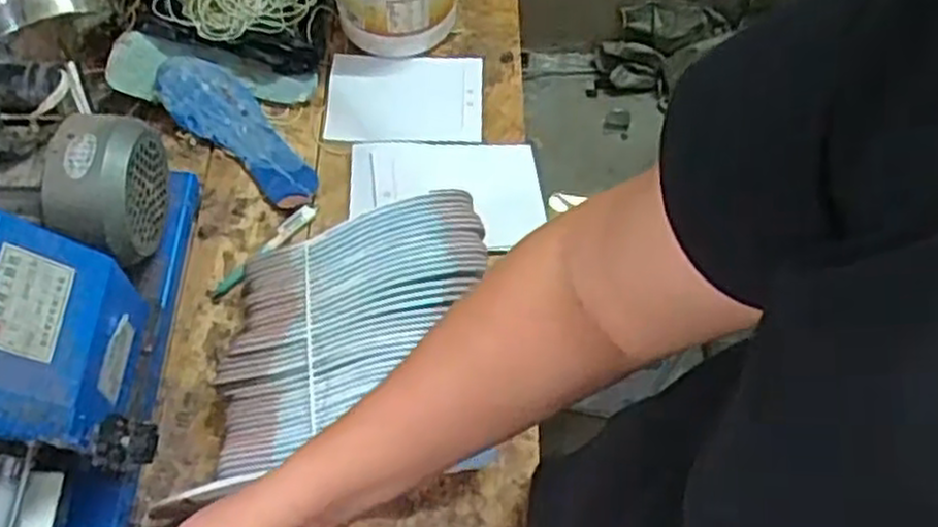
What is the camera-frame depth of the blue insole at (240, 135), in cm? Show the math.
Opposite edges: (162, 63), (316, 194)
True span across the view ≈ 22.6 cm
Span in pixels = √((316 − 162)² + (194 − 63)²) = 202 px
Focal length ≈ 800 px
Depth = focal length × true span / span in pixels = 800 × 22.6 / 202 = 89.5 cm
